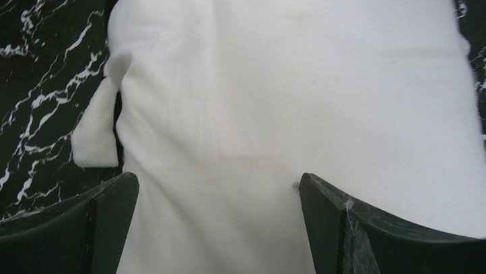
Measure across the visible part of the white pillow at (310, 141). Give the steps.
Actual span: about 22.9 cm
Opposite edges: (121, 141), (481, 141)
Span in the image = 481 - 121 = 360 px
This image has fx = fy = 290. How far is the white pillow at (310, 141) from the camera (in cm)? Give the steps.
Distance = focal length * actual span / span in the image = 290 * 22.9 / 360 = 18.4 cm
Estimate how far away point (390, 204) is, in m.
0.159
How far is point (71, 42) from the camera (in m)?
0.405
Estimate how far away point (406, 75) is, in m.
0.176
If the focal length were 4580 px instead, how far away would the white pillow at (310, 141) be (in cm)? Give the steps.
Distance = focal length * actual span / span in the image = 4580 * 22.9 / 360 = 291.3 cm
